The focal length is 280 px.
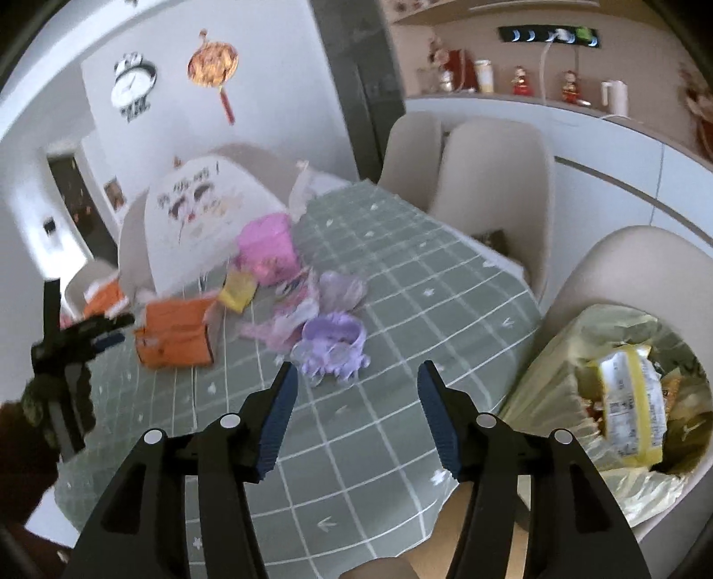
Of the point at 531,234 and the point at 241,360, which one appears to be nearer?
the point at 241,360

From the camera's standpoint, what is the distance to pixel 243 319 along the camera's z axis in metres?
0.38

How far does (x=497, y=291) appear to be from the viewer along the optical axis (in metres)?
0.31

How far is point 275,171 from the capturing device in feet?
2.39

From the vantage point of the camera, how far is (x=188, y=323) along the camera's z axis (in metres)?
0.33

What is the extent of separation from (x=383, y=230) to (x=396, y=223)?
32 millimetres

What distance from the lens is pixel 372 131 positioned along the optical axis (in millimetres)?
1619

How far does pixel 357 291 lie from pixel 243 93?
198.9cm

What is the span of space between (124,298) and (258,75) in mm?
1832

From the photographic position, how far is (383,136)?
1.55 meters

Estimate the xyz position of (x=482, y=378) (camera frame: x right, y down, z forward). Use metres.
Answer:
(0.118, 0.075, 0.233)

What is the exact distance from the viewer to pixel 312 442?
22.7 cm

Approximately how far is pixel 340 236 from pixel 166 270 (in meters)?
0.39

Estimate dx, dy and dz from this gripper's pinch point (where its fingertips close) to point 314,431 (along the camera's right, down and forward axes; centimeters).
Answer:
(-4.1, 8.7, 10.5)

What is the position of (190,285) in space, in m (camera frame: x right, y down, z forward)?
(-0.344, -0.029, 0.497)

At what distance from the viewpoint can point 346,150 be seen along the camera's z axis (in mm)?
2033

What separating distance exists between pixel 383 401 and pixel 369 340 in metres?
0.08

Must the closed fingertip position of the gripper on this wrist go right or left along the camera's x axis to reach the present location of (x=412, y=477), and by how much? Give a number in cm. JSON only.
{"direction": "right", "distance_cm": 4.4}

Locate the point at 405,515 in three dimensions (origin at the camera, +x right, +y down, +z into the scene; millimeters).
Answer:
(38, 172, 166)

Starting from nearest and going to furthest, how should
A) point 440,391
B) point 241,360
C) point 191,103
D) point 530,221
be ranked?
1. point 440,391
2. point 241,360
3. point 530,221
4. point 191,103

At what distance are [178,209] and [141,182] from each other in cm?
164.4

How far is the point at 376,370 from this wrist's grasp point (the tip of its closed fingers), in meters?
0.15

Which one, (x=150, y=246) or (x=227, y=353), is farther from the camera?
(x=150, y=246)

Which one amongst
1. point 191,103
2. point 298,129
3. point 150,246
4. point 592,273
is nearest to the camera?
point 592,273

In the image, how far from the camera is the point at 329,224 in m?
0.54

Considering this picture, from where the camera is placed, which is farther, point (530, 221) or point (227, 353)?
point (530, 221)

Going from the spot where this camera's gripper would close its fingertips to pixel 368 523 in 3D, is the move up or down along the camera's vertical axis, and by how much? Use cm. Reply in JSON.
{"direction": "down", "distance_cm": 14.0}
